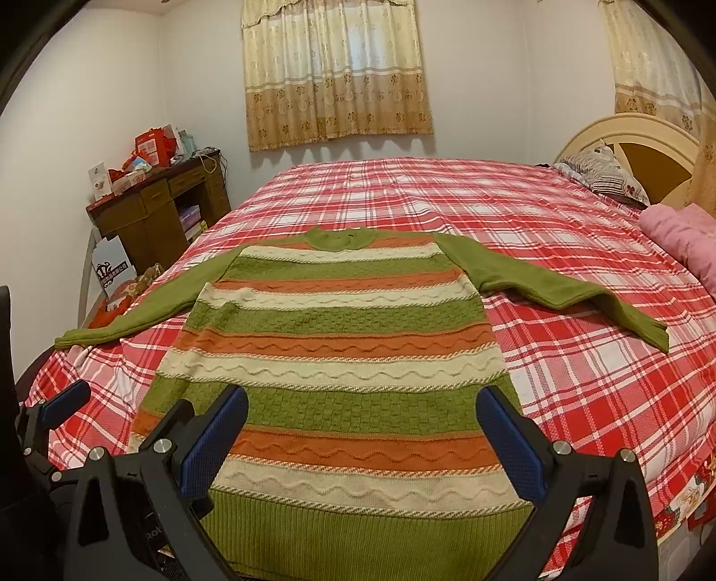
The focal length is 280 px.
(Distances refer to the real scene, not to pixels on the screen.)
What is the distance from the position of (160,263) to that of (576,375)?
1911mm

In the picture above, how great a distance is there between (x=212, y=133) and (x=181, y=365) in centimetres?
252.3

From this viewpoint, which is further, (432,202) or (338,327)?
(432,202)

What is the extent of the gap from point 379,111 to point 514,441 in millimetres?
2317

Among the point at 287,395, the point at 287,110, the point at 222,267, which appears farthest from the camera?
the point at 287,110

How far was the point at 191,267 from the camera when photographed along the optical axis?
478mm

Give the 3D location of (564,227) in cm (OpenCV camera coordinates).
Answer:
(51.8, -20.2, 53.4)

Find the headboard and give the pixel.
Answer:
(627, 134)

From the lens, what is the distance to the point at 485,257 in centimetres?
40.8

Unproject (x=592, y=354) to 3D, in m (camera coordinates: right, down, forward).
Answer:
(0.284, 0.057, 0.244)

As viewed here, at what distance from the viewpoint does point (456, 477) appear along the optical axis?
18.2 cm

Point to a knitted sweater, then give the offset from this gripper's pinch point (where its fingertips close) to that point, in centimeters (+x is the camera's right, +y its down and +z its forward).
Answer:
(336, 358), offset (-2.7, 1.7, 15.8)

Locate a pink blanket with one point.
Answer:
(680,237)

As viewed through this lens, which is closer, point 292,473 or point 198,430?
point 198,430

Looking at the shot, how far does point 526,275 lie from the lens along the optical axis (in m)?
0.369

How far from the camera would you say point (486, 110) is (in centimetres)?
169.2

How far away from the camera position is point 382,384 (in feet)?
0.851

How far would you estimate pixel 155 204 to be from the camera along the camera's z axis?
126.5 cm

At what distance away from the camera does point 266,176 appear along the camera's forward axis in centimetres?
214.6

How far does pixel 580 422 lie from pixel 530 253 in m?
0.353
